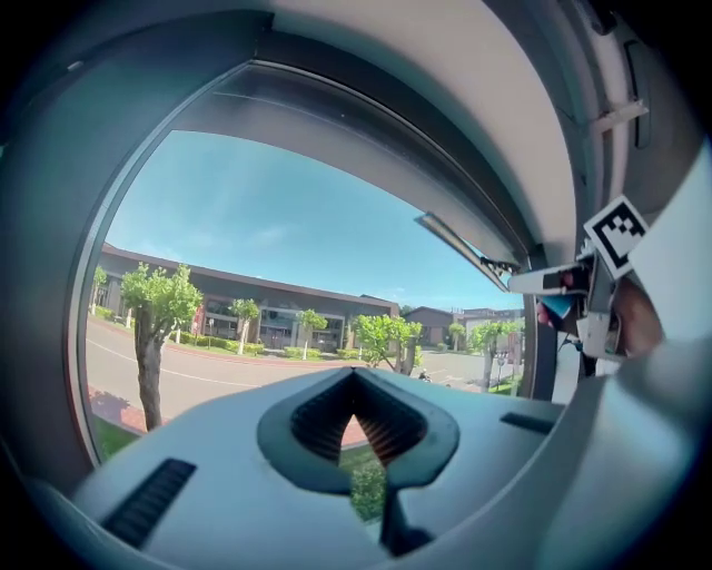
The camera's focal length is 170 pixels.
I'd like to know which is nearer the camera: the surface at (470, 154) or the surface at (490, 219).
The surface at (470, 154).
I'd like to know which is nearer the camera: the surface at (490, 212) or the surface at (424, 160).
The surface at (424, 160).
